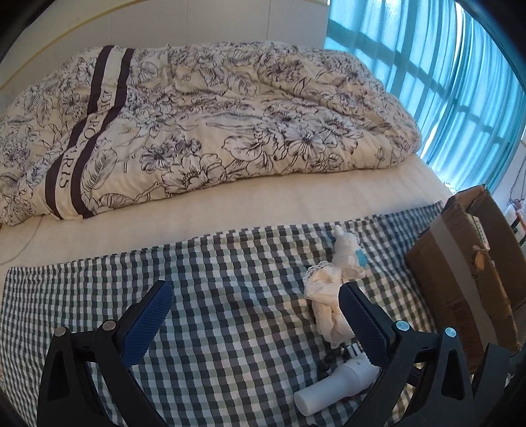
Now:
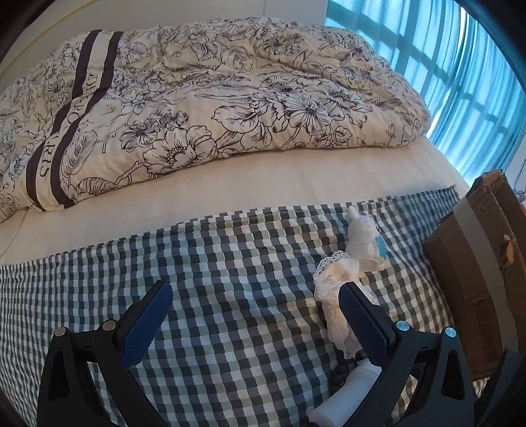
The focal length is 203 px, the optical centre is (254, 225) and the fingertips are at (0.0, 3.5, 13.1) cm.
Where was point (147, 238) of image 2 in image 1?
[167, 249]
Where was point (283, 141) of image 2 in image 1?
[282, 167]
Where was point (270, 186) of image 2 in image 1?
[270, 207]
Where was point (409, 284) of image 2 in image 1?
[389, 290]
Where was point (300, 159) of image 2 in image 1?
[297, 183]
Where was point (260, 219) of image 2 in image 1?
[262, 235]
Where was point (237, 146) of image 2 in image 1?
[243, 172]
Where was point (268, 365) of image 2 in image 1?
[268, 352]
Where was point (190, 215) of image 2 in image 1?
[204, 231]
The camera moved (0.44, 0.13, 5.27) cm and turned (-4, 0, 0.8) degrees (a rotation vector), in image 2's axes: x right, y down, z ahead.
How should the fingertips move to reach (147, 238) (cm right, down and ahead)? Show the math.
Match in image 1: (167, 249)
Lens distortion: too large to triangulate
Depth ≈ 22.0 cm
Right of the camera ≈ -13.0 cm
Down from the camera ≈ 1.6 cm
Offset = (right, down, depth) - fingertips = (-13.0, 1.6, 22.0) - (0.0, 3.5, 13.1) = (-13.0, -1.9, 8.9) cm
Would closing now pinch that exact spot? no
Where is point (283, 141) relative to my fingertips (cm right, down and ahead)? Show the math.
Match in image 1: (282, 167)
Lens distortion: too large to triangulate
Depth ≈ 29.7 cm
Right of the camera ≈ 4.4 cm
Down from the camera ≈ -13.3 cm
Offset = (right, down, depth) - fingertips = (4.4, -13.3, 29.7) - (0.0, 3.5, 13.1) = (4.4, -16.8, 16.6) cm
Would closing now pinch that exact spot? no
